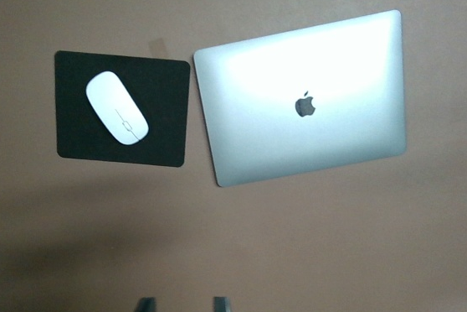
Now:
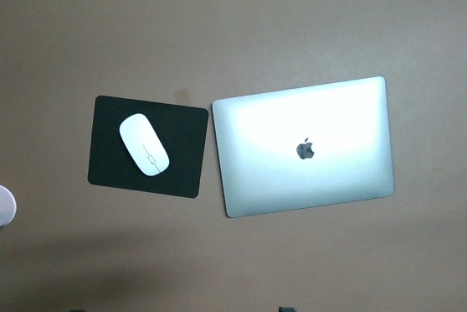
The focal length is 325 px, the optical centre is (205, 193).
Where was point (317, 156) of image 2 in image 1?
[319, 112]
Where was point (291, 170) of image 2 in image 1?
[289, 130]
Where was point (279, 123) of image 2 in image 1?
[273, 75]
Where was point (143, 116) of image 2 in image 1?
[113, 74]
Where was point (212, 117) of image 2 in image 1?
[194, 71]
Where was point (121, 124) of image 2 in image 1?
[88, 85]
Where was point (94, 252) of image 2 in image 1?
[75, 232]
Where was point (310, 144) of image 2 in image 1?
[310, 99]
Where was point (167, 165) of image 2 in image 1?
[146, 132]
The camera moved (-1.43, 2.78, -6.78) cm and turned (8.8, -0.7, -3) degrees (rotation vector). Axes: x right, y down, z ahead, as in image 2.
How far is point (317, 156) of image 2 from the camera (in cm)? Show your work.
Match in image 1: (319, 112)
Lens distortion: small
Corrected for the turn = (319, 112) rotated by (-8.8, 0.7, 3) degrees = (323, 169)
Shift in y = 169 − 156 = 13 px
Pixels from centre = 169 − 193 = -24 px
Depth = (focal length × move down − pixels from centre × move ahead) / shift = (325 × 2.78 − (-24) × (-6.78)) / 13 = (903.5 − 162.72) / 13 = 740.78 / 13 = 57.0 cm
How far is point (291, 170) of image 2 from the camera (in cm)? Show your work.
Match in image 1: (289, 130)
Lens distortion: small
Corrected for the turn = (289, 130) rotated by (-8.8, 0.7, 3) degrees = (294, 185)
Shift in y = 185 − 170 = 15 px
Pixels from centre = 185 − 193 = -8 px
Depth = (focal length × move down − pixels from centre × move ahead) / shift = (325 × 2.78 − (-8) × (-6.78)) / 15 = (903.5 − 54.24) / 15 = 849.26 / 15 = 56.6 cm
